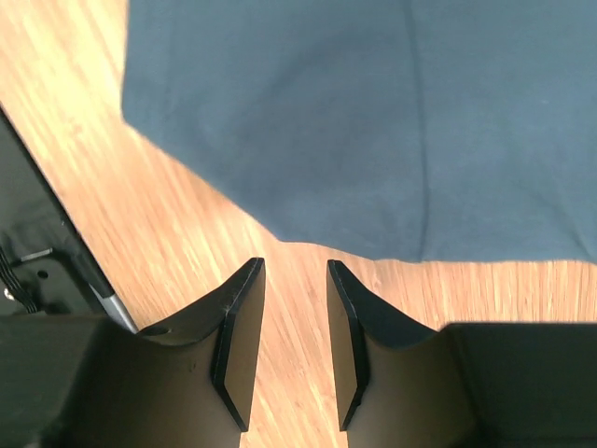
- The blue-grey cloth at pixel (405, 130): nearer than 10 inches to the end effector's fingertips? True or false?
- True
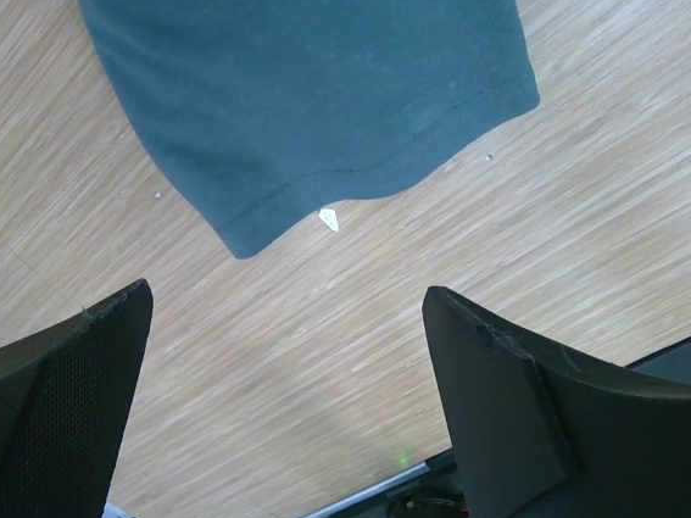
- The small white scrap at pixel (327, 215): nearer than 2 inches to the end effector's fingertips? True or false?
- False
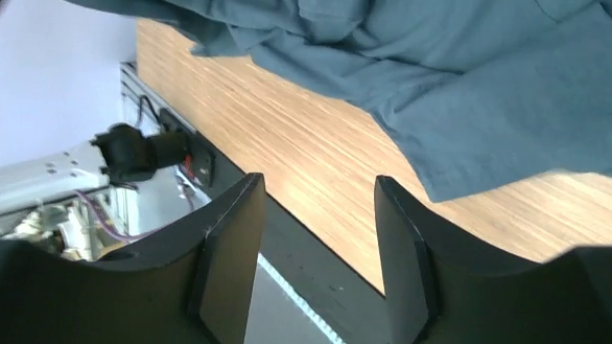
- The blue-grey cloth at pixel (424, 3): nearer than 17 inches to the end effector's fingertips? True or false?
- True
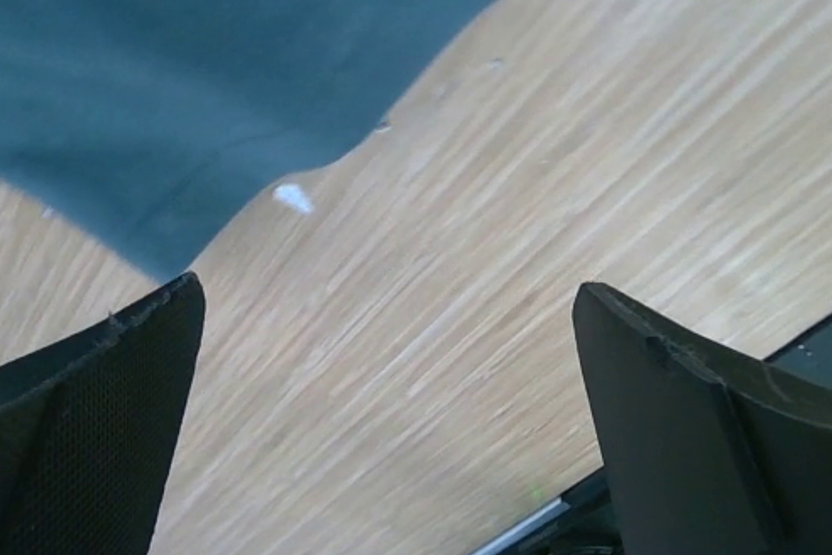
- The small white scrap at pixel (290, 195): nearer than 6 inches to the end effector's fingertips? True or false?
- True
